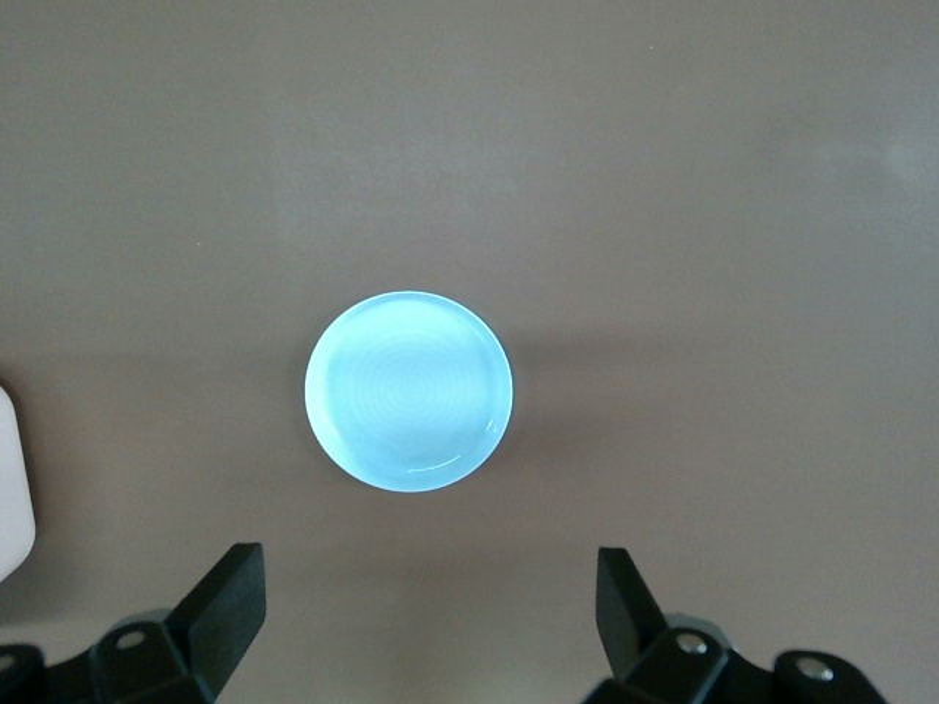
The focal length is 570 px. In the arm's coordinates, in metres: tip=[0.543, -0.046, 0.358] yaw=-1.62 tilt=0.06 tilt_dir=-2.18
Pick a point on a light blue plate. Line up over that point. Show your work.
Light blue plate: at (408, 374)
Spot straight below the gripper: (438, 363)
Gap right in the picture ≈ -0.028 m
Gap up in the picture ≈ -0.009 m
Picture right, in the arm's axes = (cos(yaw), sin(yaw)) = (cos(-1.62), sin(-1.62)) = (-0.049, -0.999)
Picture up, in the arm's axes = (-sin(yaw), cos(yaw)) = (0.999, -0.049)
Move = gap right × picture right + gap up × picture up = -0.028 × (-0.049, -0.999) + (-0.009) × (0.999, -0.049) = (-0.008, 0.028) m
New position = tip + move = (0.543, -0.046) + (-0.008, 0.028) = (0.535, -0.018) m
Distance to move = √((-0.008)² + 0.028²) = 0.029 m
Lined up before the move (within 0.02 m)? 0.029 ≥ 0.02, so no
